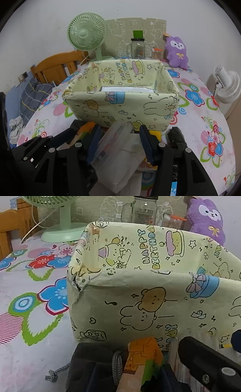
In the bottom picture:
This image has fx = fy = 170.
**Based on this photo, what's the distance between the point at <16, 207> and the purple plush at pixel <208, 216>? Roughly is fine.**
about 69 cm

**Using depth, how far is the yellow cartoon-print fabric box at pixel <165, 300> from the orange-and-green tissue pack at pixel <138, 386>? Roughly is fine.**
about 7 cm

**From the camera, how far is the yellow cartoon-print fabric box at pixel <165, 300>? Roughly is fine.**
about 13 cm

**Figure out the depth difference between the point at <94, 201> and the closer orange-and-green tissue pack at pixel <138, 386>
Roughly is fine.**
about 47 cm

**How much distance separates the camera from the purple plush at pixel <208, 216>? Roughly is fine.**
about 49 cm

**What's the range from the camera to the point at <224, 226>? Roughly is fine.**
about 60 cm

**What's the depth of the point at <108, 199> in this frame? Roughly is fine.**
about 56 cm

